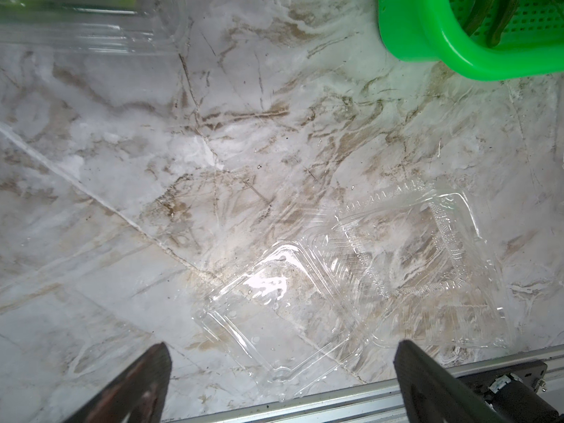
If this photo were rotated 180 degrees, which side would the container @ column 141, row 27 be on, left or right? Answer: right
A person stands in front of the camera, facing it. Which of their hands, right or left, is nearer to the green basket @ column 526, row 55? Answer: left
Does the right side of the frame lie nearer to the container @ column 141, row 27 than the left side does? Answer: no
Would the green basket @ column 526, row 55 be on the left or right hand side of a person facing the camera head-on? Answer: left
